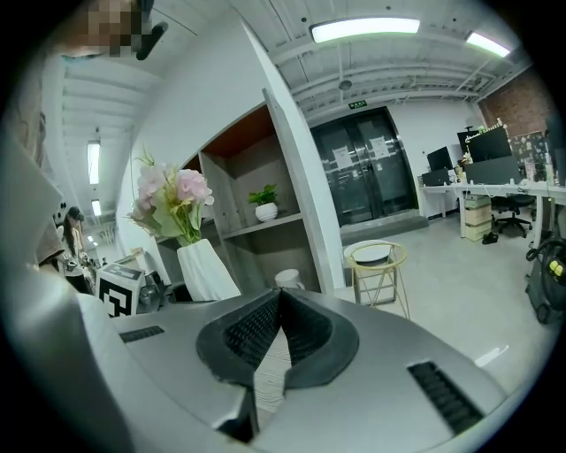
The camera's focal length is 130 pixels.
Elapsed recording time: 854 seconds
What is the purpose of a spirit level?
A spirit level is used to check whether a surface is perfectly horizontal or vertical.
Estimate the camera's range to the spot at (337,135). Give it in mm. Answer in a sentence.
The z-distance from the camera to the spot at (337,135) is 2624 mm.
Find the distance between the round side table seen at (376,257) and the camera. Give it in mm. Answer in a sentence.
The depth of the round side table seen at (376,257) is 1023 mm.
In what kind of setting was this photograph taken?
An indoor office or workshop space
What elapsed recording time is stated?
The stated elapsed recording time is 854 seconds.
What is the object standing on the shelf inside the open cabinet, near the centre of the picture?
It is a small green plant in a white pot.
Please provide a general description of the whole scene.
The image is a wide-angle view of an indoor room, with the dark jaws of a gripper in the foreground. Pink and white flowers in a white vase stand on the left in front of a shelving unit, and dark glass double doors are visible in the background. Desks with monitors are on the right, and bright ceiling lights illuminate the room.
